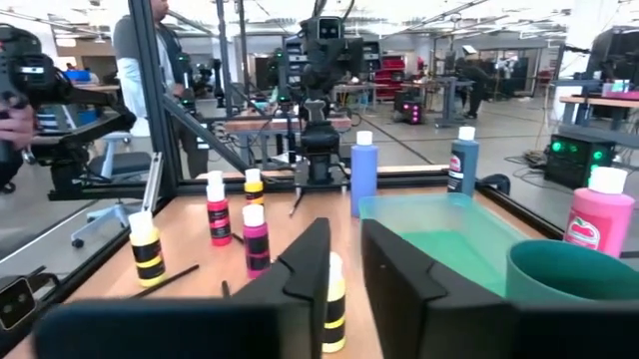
Compared with the teal cup, the jaws are further to the left in the image.
From the jaws, the pink bottle at (602, 208) is off to the right as seen in the photo.
Seen from the camera, the offset of the yellow bottle at (145, 233) from the pink bottle at (602, 208) is 20 inches left, 2 inches down and 3 inches forward.
The answer for where the teal cup is vertically in the image relative to the pink bottle at (602, 208) is down.
Against the teal cup, in depth from the camera, the yellow bottle at (145, 233) is farther.
